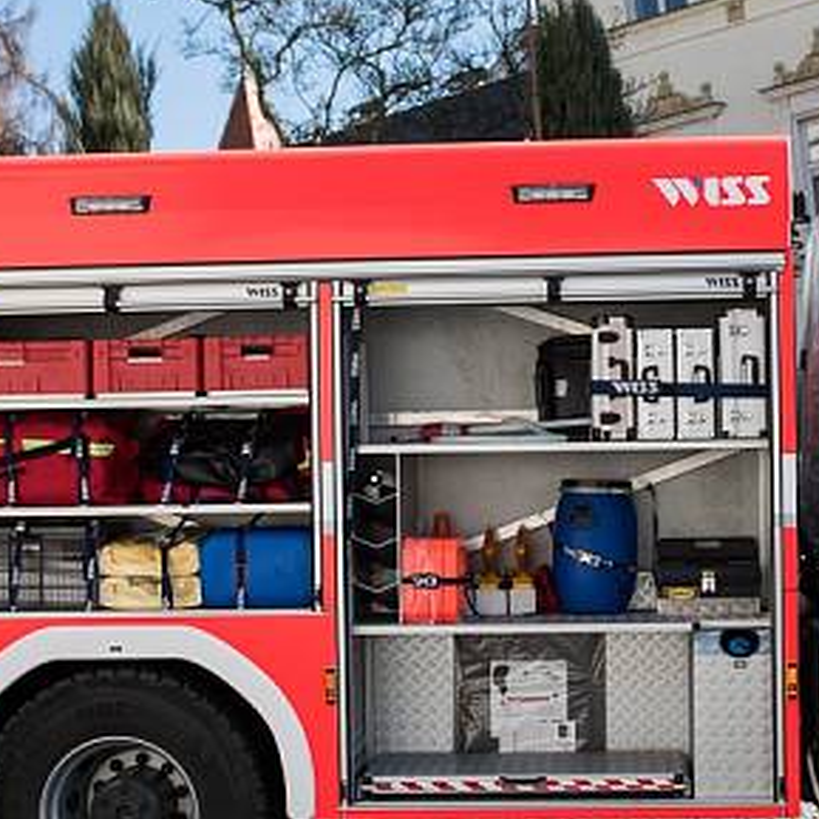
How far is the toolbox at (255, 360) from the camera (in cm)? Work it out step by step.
Edges: (203, 364), (308, 363)
Physical size ≈ 37.7 cm
Size in the image = √((308 - 203)² + (364 - 363)²) = 105 px
Focal length ≈ 1900 px
Depth = focal length × physical size / size in the image = 1900 × 37.7 / 105 = 682.2 cm
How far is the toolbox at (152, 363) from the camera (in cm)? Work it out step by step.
Edges: (91, 369), (200, 368)
Physical size ≈ 39.5 cm
Size in the image = √((200 - 91)² + (369 - 368)²) = 109 px
Depth = focal length × physical size / size in the image = 1900 × 39.5 / 109 = 688.5 cm
